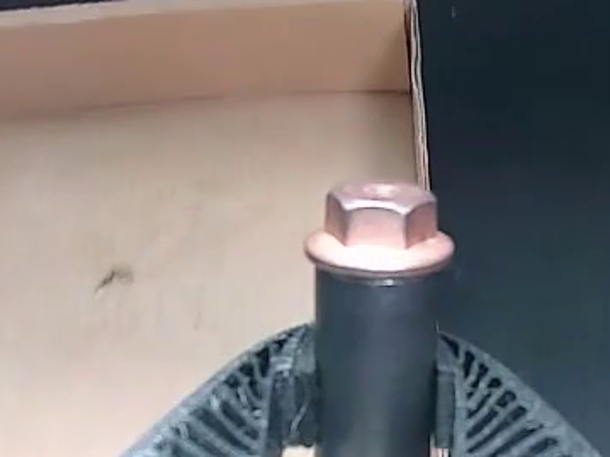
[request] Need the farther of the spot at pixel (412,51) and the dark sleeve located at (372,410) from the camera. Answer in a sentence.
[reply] Between the spot at pixel (412,51) and the dark sleeve located at (372,410), the object deeper in the scene is the spot at pixel (412,51).
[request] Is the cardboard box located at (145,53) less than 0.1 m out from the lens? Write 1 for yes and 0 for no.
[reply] 0
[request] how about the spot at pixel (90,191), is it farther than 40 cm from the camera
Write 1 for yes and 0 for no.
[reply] 0
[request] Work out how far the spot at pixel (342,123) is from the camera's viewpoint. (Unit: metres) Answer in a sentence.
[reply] From the viewpoint of this photo, the spot at pixel (342,123) is 0.26 m away.
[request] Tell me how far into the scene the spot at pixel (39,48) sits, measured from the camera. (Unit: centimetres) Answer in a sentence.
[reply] The z-distance from the camera to the spot at pixel (39,48) is 26 cm.
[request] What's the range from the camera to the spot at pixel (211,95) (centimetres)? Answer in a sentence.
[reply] The spot at pixel (211,95) has a depth from the camera of 28 cm.
